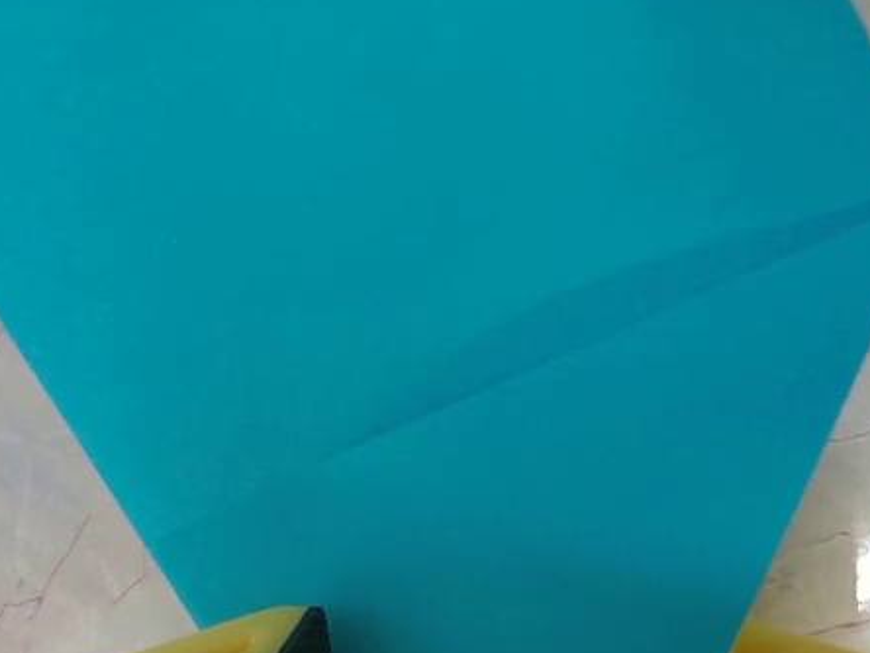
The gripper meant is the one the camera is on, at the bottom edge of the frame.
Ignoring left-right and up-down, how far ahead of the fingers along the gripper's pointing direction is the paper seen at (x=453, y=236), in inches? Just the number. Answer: 0.5
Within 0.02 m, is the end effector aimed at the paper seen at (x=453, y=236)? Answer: No.
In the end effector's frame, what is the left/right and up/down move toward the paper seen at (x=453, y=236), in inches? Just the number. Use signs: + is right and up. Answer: (-0.1, 1.9)
